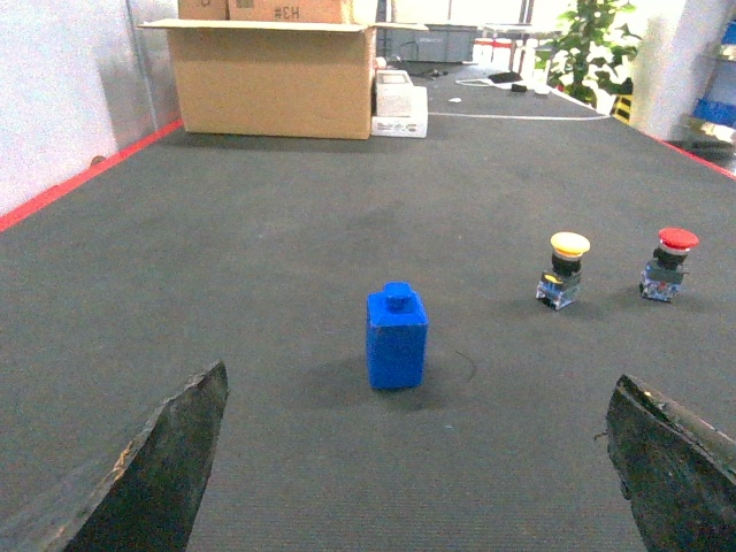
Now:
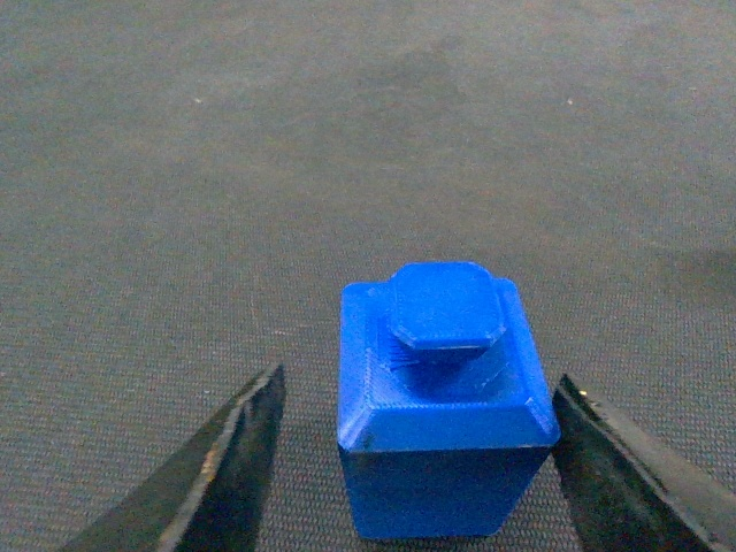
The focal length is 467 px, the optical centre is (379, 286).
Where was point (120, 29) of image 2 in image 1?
[194, 192]
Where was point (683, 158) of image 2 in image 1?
[511, 264]
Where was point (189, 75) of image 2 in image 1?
[248, 221]
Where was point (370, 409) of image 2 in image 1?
[380, 314]
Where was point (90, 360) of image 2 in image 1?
[250, 343]
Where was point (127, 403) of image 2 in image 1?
[271, 355]
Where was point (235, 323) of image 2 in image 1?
[309, 330]
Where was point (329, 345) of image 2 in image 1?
[351, 336]
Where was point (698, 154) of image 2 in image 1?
[519, 262]
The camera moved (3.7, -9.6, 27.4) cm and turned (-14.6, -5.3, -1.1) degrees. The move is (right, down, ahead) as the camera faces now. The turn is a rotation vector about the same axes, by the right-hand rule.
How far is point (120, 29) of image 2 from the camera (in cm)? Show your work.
Same point in image 1: (194, 192)
Lens distortion: small
With the camera's turn undone = (194, 192) rotated by (14.6, 5.3, 1.1) degrees = (232, 60)
Disparity in x = 232 - 120 = 112 px
Pixels from centre = 232 - 379 = -147 px
Depth = (focal length · move right - pixels from centre · move ahead) / disparity = (467 · 3.7 - (-147) · 27.4) / 112 = (1727.9 - (-4027.8)) / 112 = 5755.7 / 112 = 51.4 cm
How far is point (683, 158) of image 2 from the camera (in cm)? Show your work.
Same point in image 1: (511, 264)
Lens distortion: small
With the camera's turn undone = (511, 264) rotated by (14.6, 5.3, 1.1) degrees = (568, 141)
Disparity in x = 568 - 683 = -115 px
Pixels from centre = 568 - 379 = 189 px
Depth = (focal length · move right - pixels from centre · move ahead) / disparity = (467 · 3.7 - 189 · 27.4) / (-115) = (1727.9 - 5178.6) / (-115) = -3450.7 / (-115) = 30.0 cm
